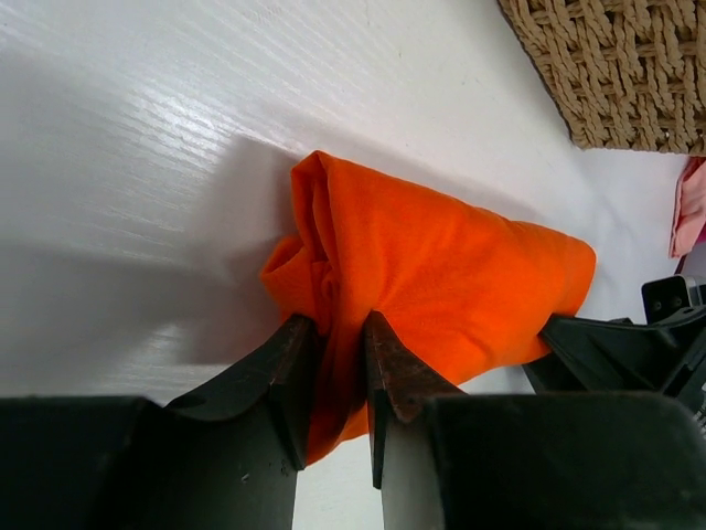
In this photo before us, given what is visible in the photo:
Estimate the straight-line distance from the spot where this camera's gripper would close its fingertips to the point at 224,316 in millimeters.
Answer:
43

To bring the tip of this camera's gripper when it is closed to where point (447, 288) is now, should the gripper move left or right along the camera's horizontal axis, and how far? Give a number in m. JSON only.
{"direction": "right", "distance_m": 0.043}

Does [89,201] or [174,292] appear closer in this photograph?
[89,201]

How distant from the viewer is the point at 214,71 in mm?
130

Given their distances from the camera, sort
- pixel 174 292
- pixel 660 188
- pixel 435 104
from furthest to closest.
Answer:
pixel 660 188, pixel 435 104, pixel 174 292

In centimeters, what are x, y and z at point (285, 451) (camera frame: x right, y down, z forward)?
(-1.6, 4.1, 9.7)

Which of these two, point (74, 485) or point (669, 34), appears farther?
point (669, 34)

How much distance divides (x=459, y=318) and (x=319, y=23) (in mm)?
126

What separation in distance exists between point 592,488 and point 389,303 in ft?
0.410

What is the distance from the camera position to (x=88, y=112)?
112mm

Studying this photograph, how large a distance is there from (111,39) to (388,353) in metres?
0.107

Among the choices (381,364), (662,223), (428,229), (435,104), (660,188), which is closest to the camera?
(381,364)

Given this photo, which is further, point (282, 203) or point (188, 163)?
point (282, 203)

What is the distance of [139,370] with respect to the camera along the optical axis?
0.465 ft

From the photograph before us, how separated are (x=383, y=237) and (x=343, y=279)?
0.024m

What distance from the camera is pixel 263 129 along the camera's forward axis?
0.146m

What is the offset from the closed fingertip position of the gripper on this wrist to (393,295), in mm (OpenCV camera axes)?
(19, -8, 5)

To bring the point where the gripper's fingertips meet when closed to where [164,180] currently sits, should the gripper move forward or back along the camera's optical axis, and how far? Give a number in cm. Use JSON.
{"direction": "back", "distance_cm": 2.0}

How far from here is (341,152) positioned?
171 millimetres

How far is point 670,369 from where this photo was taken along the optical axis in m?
0.268

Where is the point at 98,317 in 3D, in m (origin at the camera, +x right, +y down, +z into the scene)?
(-0.077, 0.014, 0.128)

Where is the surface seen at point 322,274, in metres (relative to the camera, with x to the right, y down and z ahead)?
(-0.011, 0.001, 0.143)

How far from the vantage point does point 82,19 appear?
10.6 centimetres

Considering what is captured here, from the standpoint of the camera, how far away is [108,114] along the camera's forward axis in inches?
4.53

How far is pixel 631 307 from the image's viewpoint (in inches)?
22.01

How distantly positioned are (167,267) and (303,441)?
0.069 meters

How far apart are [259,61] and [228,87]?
1.4cm
